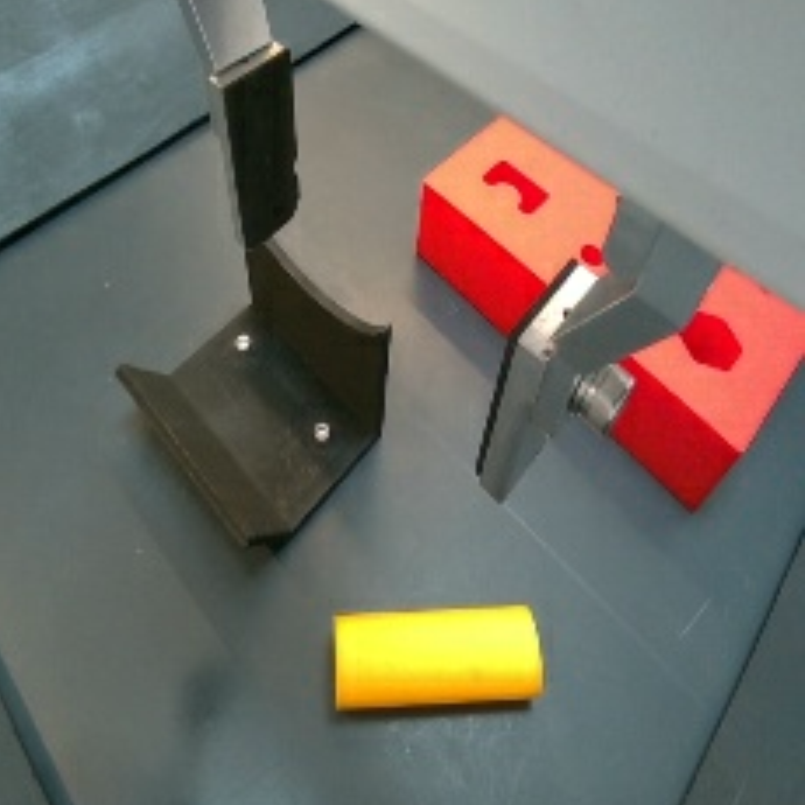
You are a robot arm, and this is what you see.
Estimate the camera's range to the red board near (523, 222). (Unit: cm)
35.8 cm
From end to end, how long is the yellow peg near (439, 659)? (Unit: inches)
3.9 in
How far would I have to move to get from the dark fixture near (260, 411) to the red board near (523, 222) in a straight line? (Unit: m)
0.195 m
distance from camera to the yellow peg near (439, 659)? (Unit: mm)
261 mm
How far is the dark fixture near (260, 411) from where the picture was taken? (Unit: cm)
34.2 cm
